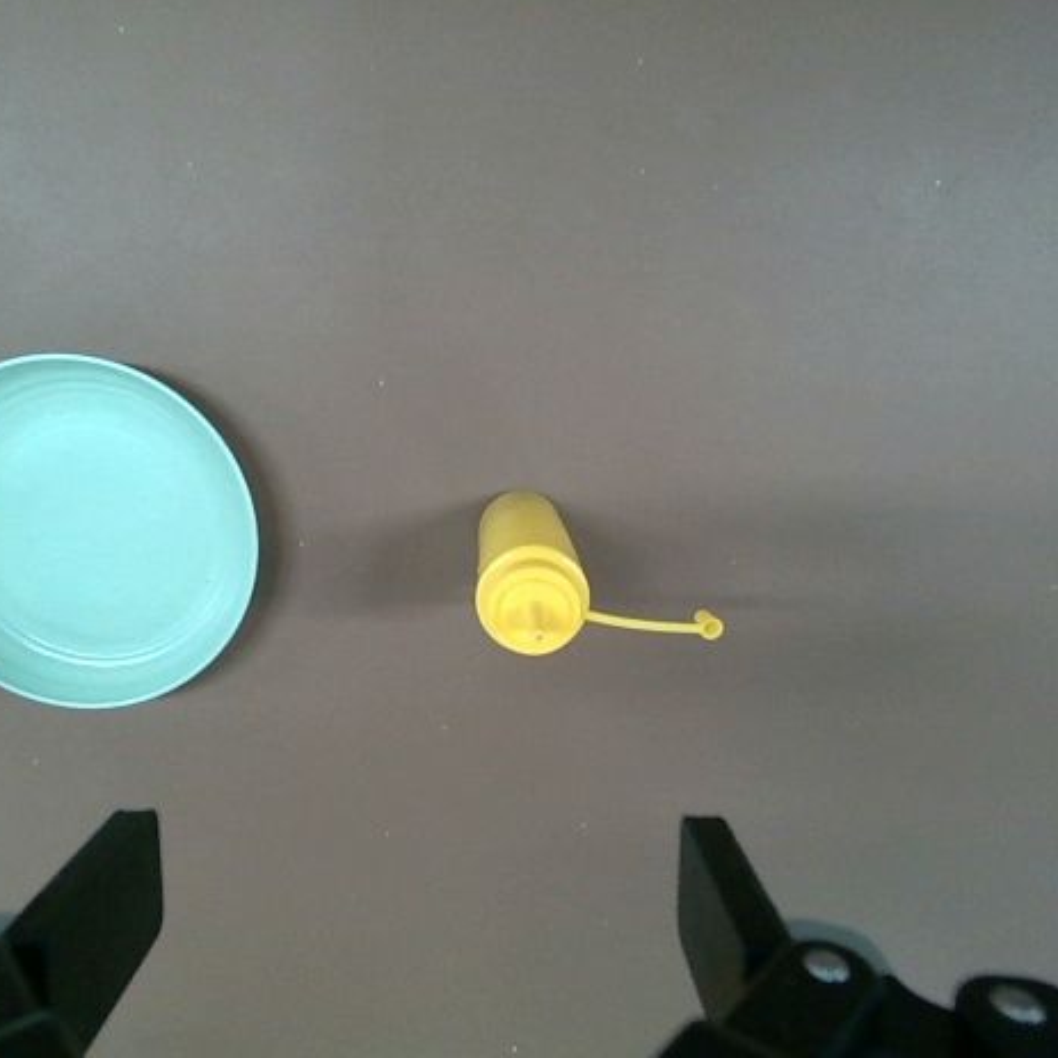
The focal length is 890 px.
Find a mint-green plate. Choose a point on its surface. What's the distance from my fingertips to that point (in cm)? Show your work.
Where the fingertips would meet: pixel (427, 835), depth ≈ 16.4 cm
Mint-green plate: pixel (76, 515), depth ≈ 49.5 cm
Ahead = object depth − fingertip depth = 49.5 − 16.4 = 33.1 cm
Right of the fingertips ≈ -21.9 cm
Down from the fingertips ≈ -5.9 cm
Straight-line distance = √(ahead² + right² + down²) = √(33.1² + (-21.9)² + (-5.9)²) = 40.1 cm
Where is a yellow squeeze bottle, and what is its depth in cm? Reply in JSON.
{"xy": [533, 595], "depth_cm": 35.4}
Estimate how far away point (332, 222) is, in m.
0.467
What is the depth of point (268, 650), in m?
0.518
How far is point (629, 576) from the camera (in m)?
0.509
